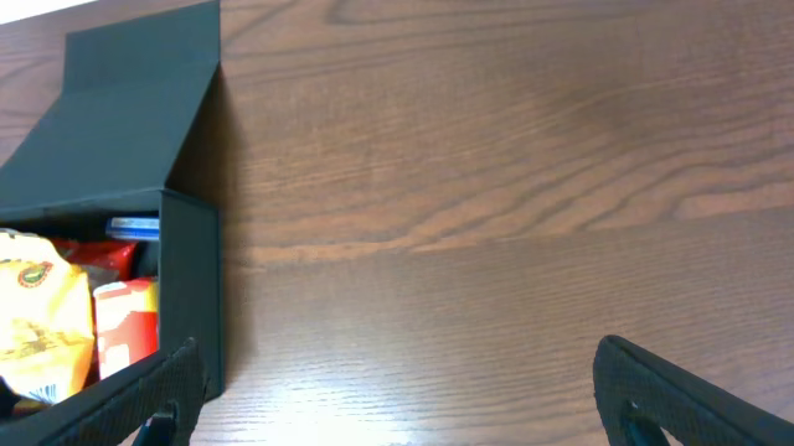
Am I, at my fingertips, closer than 20 centimetres to the yellow snack packet? Yes or no? -> no
